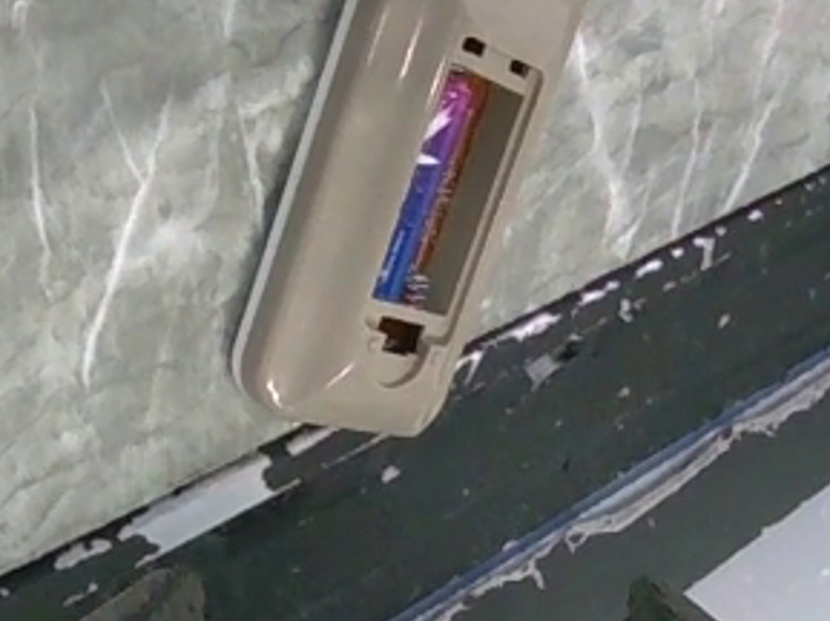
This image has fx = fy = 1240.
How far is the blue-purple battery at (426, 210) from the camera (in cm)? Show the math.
Physical size ≈ 4.5 cm
Endpoints: (396, 304), (471, 75)
Size in pixels = √((471 − 396)² + (304 − 75)²) = 241 px
Distance = focal length × physical size / size in pixels = 1240 × 4.5 / 241 = 23.2 cm
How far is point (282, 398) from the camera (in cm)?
23.1
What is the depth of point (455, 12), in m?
0.219
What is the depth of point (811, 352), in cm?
38.8
